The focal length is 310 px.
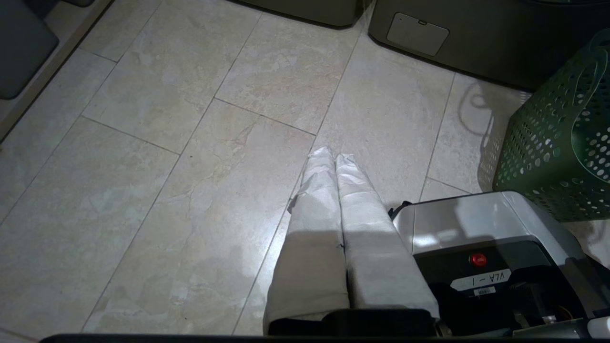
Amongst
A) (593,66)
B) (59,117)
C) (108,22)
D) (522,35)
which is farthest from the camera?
(108,22)

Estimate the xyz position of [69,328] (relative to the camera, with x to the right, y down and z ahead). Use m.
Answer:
(-0.572, 0.372, 0.749)

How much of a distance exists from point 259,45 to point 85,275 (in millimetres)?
831

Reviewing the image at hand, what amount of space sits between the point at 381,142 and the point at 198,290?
0.646 metres

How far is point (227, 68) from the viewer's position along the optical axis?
988mm

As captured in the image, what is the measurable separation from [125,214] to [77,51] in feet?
1.885

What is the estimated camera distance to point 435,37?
90.9 cm

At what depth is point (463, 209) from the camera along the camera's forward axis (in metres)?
0.600

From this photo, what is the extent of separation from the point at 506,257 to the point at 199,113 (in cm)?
85.6

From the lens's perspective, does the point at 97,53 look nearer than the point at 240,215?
No

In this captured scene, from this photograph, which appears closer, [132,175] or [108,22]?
[132,175]

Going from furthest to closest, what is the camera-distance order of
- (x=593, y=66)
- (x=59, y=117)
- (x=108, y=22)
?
1. (x=108, y=22)
2. (x=59, y=117)
3. (x=593, y=66)

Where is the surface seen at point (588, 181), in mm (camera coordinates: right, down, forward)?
(546, 11, 591)

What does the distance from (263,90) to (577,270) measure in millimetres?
869

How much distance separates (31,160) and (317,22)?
960 millimetres

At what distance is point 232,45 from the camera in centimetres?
101.6

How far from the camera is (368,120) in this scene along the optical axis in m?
0.942

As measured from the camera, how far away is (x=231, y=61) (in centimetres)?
99.7

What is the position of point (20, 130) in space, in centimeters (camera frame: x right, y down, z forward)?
(-82.0, -13.1, 89.0)

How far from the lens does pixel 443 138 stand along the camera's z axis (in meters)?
0.926

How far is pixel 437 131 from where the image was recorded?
0.933 meters

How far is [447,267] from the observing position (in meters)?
0.569
